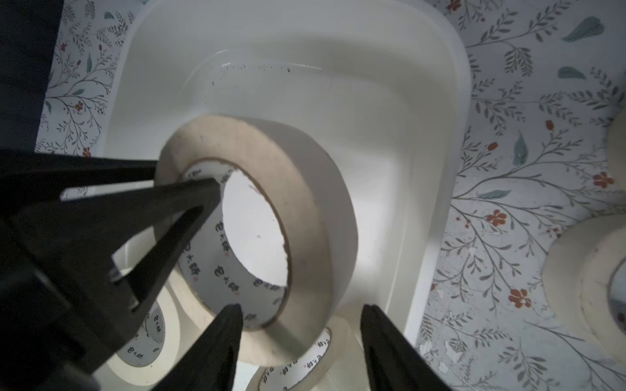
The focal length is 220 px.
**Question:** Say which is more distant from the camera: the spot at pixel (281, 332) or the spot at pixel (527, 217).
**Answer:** The spot at pixel (527, 217)

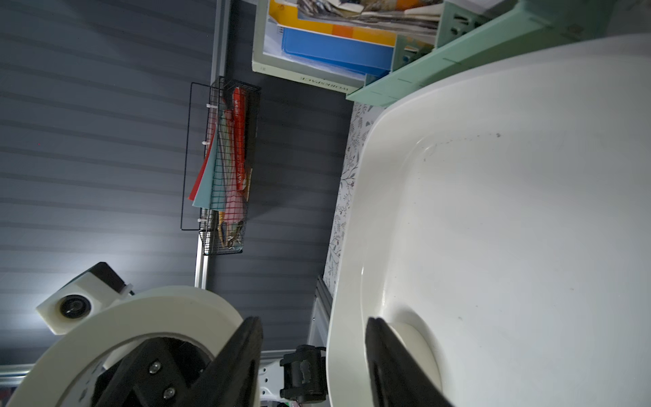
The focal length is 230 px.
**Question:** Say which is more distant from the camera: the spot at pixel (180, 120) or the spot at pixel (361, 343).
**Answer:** The spot at pixel (180, 120)

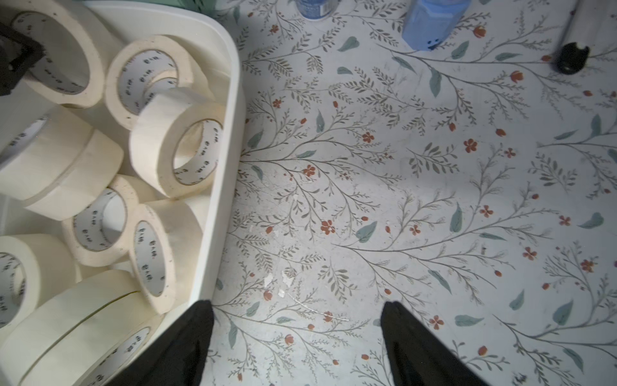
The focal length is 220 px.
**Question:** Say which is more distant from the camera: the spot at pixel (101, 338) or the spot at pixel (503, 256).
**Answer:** The spot at pixel (503, 256)

